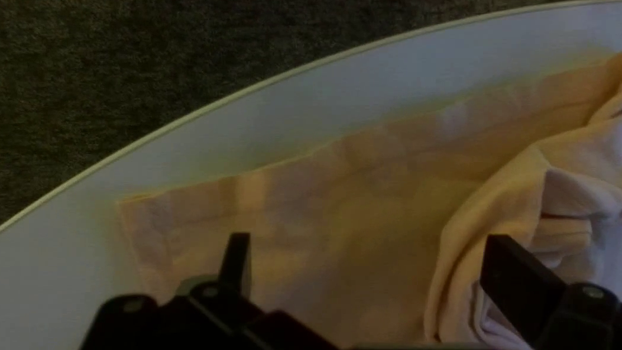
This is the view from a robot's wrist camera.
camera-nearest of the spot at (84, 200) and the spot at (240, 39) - the spot at (84, 200)
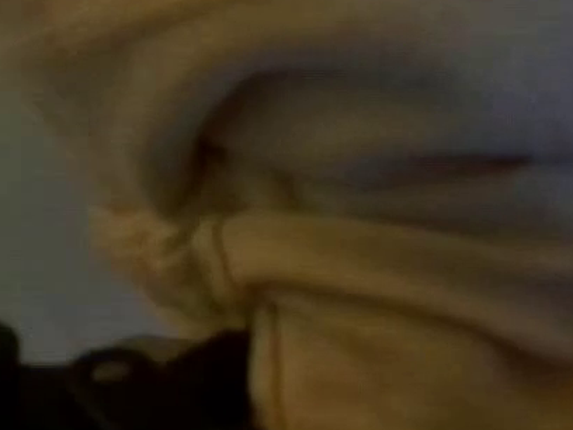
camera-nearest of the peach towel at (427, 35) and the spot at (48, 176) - the peach towel at (427, 35)
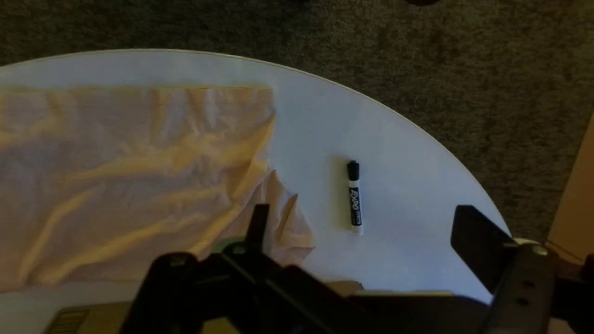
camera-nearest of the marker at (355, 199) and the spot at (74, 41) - the marker at (355, 199)
